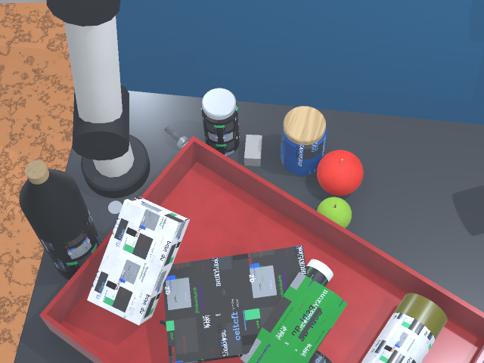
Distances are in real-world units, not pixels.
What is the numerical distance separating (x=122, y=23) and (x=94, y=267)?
1.835ft

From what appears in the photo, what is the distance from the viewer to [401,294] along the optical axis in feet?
4.50

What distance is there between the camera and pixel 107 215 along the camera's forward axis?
1458 millimetres

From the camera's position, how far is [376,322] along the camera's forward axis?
4.423ft

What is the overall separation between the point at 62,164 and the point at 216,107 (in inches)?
49.53

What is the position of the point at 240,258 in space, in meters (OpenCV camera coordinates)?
(-0.002, 0.123, 1.318)

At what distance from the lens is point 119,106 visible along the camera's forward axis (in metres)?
1.29

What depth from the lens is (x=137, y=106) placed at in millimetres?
1566

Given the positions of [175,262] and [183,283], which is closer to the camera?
[183,283]

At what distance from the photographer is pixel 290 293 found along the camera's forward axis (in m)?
1.28

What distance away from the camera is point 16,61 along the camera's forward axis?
273.5 cm

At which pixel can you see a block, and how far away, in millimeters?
(252, 150), 1482 millimeters

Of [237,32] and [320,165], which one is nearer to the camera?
[320,165]

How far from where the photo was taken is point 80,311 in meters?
1.37

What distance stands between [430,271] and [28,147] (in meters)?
1.56

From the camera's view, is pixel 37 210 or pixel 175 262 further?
pixel 175 262

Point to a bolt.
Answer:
[176,137]

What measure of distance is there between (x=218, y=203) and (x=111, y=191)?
19.0 centimetres

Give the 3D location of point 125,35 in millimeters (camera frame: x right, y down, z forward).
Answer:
(-240, -301, 1708)
